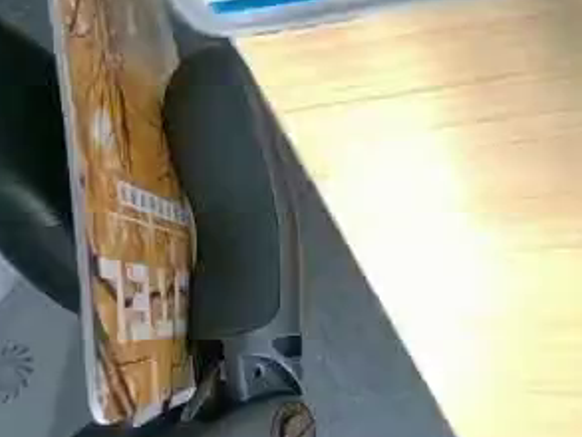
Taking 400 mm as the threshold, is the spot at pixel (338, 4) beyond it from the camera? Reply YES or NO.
NO

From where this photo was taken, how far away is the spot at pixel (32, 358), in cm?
123.3 cm

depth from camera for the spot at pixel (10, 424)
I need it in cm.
119.1 cm

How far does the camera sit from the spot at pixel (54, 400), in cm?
117.6 cm

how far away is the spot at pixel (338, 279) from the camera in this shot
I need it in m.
1.945 m

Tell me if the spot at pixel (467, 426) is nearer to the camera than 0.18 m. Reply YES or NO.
NO

